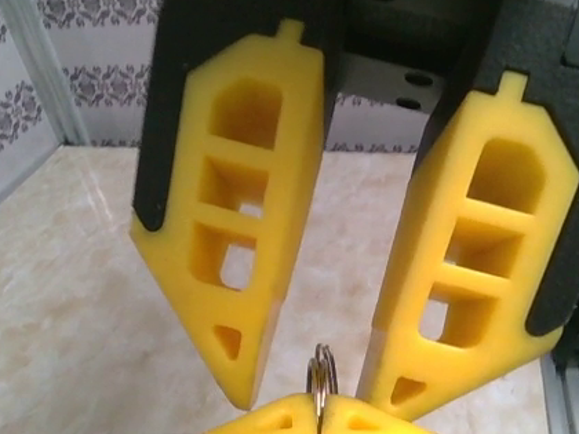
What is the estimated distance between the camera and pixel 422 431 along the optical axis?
0.252 ft

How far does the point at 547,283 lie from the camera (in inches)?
3.33

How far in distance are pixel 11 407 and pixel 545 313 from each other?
1.728ft

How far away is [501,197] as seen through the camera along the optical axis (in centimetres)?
9.5

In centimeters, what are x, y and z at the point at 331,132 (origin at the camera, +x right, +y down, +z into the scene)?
(6.6, -13.0, 84.0)

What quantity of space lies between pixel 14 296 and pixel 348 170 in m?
0.434

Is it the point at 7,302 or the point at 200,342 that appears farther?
the point at 7,302

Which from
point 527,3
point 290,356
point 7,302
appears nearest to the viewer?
point 527,3

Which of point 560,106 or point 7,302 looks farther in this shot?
point 7,302

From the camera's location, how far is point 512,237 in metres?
0.087

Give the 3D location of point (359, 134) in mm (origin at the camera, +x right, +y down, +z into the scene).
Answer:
(107, -127, 832)

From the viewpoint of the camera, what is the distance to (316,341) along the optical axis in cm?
50.7

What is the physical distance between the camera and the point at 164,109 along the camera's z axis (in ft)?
0.288

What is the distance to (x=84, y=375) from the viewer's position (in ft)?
1.682

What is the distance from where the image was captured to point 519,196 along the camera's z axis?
8.9cm

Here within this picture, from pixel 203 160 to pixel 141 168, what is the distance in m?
0.010

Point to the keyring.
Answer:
[320,374]

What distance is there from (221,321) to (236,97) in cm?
3.8
